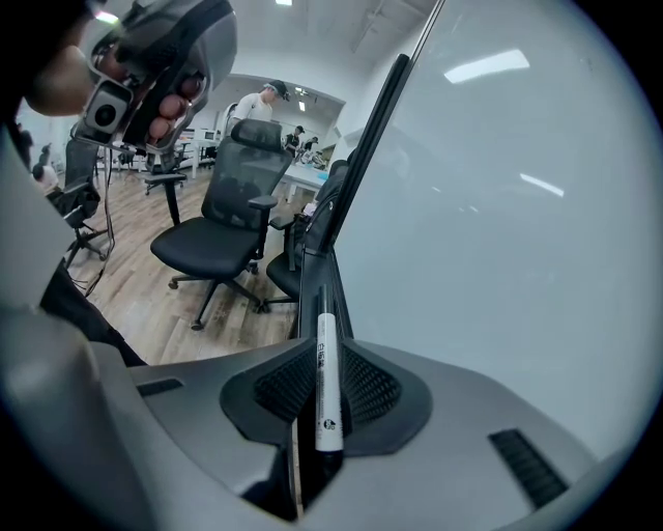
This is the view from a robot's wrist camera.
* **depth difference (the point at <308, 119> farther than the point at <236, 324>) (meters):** 1.73
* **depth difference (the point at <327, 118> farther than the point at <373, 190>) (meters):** 2.43
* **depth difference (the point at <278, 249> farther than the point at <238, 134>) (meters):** 0.81
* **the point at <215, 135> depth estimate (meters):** 1.95
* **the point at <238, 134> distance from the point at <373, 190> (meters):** 1.07
